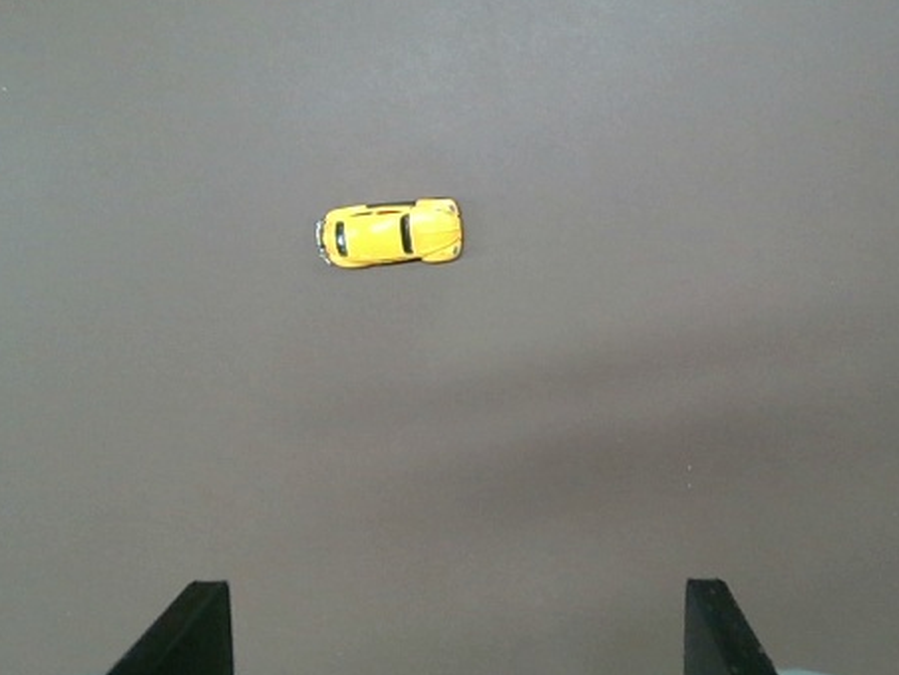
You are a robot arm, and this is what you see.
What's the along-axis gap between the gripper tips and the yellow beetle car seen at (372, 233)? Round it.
It's 41 cm.
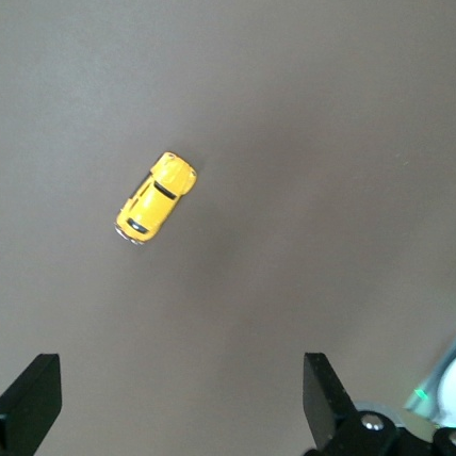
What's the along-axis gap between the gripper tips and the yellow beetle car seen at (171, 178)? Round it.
It's 29 cm.
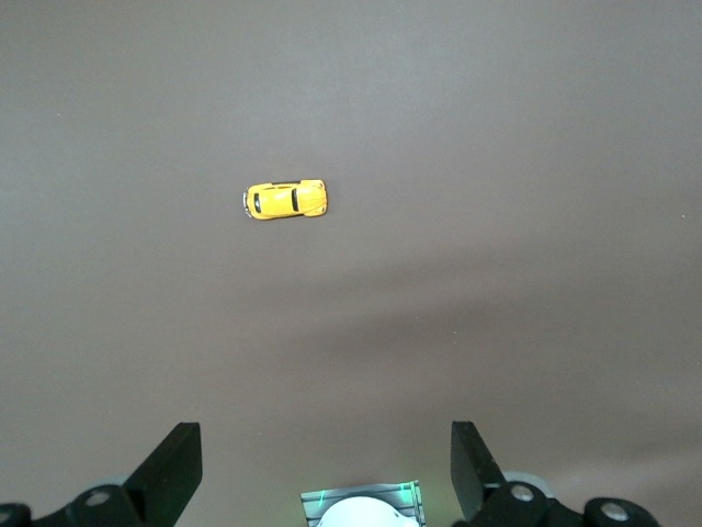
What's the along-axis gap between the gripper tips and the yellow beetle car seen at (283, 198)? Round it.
It's 39 cm.
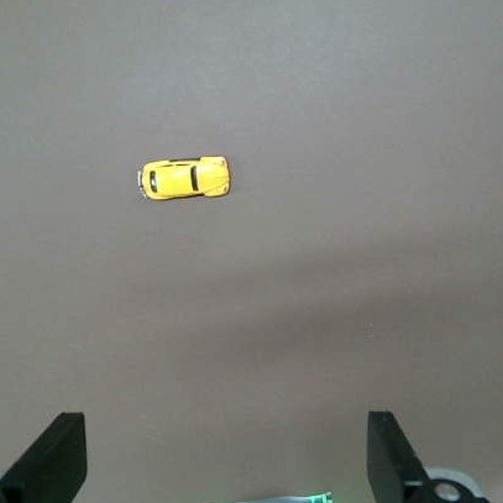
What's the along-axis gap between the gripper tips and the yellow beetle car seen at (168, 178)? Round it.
It's 40 cm.
